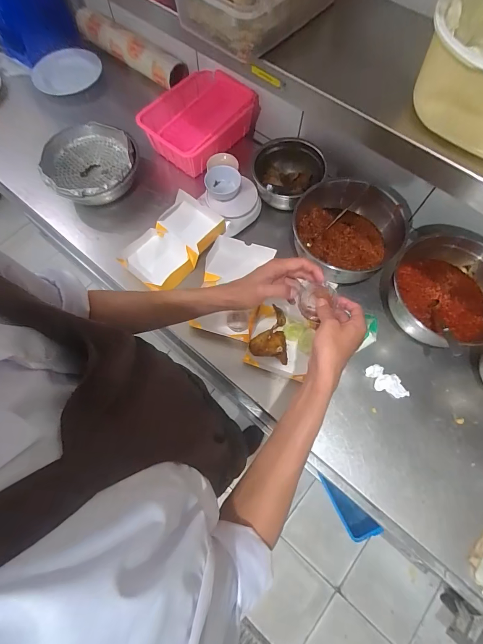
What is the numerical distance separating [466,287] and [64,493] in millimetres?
872

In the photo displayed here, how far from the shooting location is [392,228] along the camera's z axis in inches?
31.81

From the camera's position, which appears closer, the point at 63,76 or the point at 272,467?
the point at 272,467

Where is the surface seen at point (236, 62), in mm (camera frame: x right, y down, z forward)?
(-8, -402, 503)

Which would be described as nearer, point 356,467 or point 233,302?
point 233,302

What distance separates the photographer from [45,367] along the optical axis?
0.241 meters

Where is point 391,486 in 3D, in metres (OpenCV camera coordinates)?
(0.314, 0.345, 0.679)

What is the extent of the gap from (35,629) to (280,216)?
0.917 metres

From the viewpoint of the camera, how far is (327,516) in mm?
1363

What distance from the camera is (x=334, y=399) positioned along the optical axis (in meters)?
0.721

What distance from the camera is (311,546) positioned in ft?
4.392

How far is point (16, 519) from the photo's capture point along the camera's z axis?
0.525 ft

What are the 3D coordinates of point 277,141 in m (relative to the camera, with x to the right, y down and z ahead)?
(0.096, -0.482, 0.864)

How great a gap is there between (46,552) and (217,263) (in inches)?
30.28

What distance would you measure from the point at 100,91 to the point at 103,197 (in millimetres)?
488

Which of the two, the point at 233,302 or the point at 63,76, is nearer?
the point at 233,302

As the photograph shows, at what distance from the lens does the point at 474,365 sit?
2.455 ft

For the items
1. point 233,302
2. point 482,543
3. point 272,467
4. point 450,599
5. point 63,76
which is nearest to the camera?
point 272,467

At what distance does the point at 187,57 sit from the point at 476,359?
1.166m

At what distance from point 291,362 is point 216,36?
61.1 centimetres

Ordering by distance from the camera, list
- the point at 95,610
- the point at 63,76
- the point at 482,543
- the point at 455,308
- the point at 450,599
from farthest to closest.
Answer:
1. the point at 450,599
2. the point at 63,76
3. the point at 455,308
4. the point at 482,543
5. the point at 95,610

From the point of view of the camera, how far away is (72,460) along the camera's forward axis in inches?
7.76

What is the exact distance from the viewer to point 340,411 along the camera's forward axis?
0.714m
